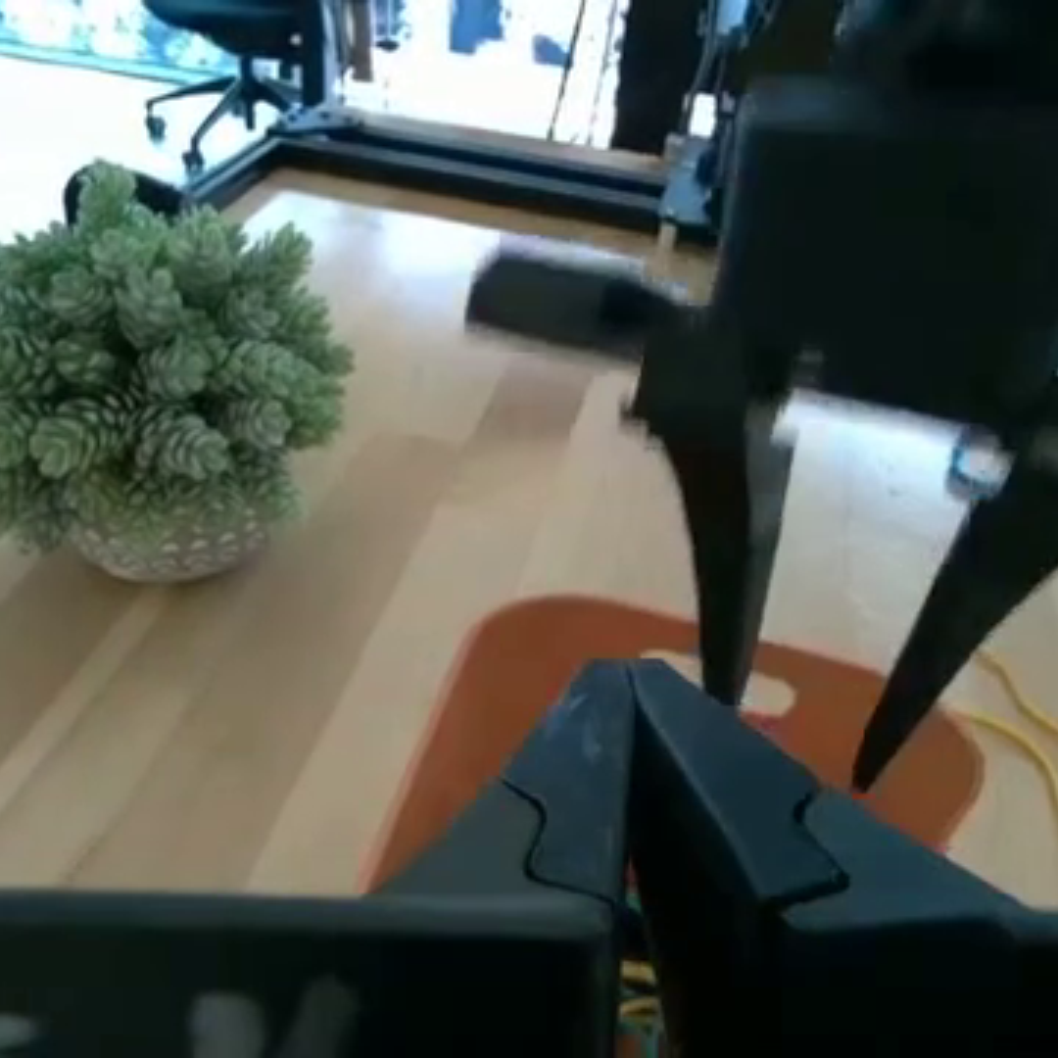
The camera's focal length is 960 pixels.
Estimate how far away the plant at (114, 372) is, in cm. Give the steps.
Actual size ≈ 11.7 cm
Edge pixels: (55, 545), (167, 220)
Apparent size = √((167 - 55)² + (545 - 220)²) = 344 px
Distance from the camera = focal length × actual size / apparent size = 960 × 11.7 / 344 = 32.7 cm
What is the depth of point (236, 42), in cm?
288.9
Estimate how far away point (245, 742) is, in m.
0.327
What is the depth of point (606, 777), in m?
0.076
